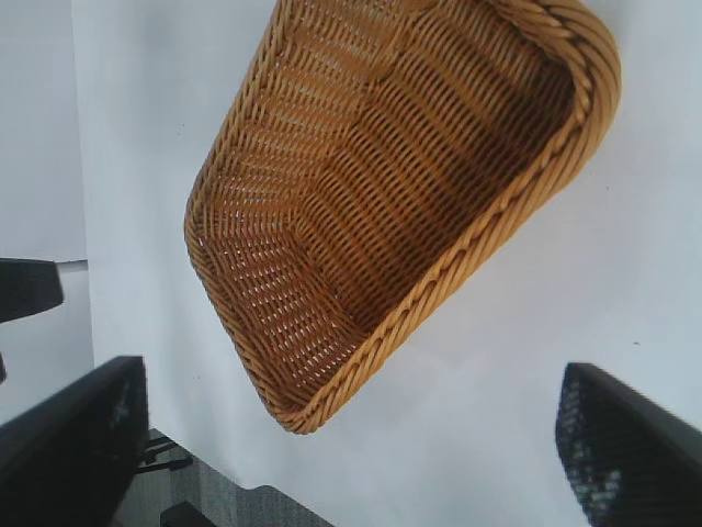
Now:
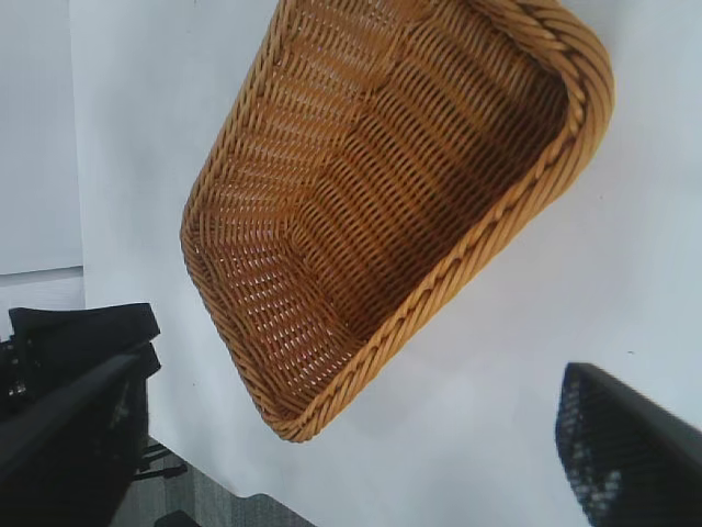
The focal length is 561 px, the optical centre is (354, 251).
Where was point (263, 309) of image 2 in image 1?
[267, 301]
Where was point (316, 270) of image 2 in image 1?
[320, 262]
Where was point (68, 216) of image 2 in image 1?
[72, 210]
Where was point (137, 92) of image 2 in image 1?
[140, 85]
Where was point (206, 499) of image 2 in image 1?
[212, 490]
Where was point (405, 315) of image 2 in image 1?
[409, 307]
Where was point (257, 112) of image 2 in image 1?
[260, 104]
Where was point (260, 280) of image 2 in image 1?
[264, 272]
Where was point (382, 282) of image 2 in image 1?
[386, 274]
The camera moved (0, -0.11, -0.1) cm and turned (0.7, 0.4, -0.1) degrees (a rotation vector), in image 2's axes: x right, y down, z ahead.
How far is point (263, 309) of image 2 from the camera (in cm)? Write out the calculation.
Match in image 1: (267, 301)
Lens distortion: small
Corrected for the turn = (267, 301) rotated by (-0.7, -0.4, 0.1) degrees = (263, 308)
Parallax in y = 308 - 309 = -1 px, too small to triangulate
Depth ≈ 39.7 cm
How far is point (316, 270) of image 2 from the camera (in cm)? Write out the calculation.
Match in image 1: (320, 262)
Lens distortion: small
Corrected for the turn = (320, 262) rotated by (-0.7, -0.4, 0.1) degrees = (316, 269)
Parallax in y = 269 - 270 = -1 px, too small to triangulate
Depth ≈ 42.5 cm
